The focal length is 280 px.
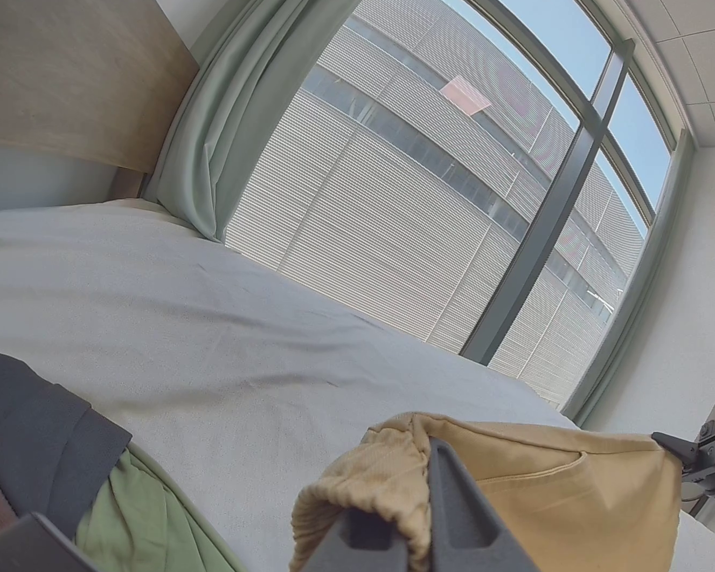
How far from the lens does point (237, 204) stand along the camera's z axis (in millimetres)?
943

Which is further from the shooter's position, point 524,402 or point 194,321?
point 524,402

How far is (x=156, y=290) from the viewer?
1.343 ft

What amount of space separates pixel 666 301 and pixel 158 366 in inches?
98.25

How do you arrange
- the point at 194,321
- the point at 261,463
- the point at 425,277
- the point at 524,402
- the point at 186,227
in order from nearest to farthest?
the point at 261,463, the point at 194,321, the point at 186,227, the point at 524,402, the point at 425,277

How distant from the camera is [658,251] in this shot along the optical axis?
50.20 inches

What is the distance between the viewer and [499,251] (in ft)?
4.346

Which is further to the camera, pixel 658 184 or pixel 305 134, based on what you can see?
pixel 658 184

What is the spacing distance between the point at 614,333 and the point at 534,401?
1005 millimetres

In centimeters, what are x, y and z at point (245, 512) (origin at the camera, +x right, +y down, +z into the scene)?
(-9.6, 17.4, 17.8)

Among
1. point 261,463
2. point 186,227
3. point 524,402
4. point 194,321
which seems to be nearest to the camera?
point 261,463

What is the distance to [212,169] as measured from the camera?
83.2 cm

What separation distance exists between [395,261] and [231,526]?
1.115m

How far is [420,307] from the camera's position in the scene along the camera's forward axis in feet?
4.226

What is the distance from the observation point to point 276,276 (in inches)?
36.14

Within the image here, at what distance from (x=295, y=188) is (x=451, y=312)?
91.6 centimetres

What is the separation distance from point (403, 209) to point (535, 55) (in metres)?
1.196

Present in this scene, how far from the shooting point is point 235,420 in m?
0.268

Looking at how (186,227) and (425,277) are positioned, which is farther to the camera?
(425,277)

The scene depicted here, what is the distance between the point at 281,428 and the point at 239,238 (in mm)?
890

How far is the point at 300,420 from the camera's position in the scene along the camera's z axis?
0.322 meters

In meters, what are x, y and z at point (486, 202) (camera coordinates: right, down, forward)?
(0.620, -0.419, 1.243)

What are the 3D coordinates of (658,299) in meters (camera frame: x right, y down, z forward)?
(2.077, 0.075, 1.247)
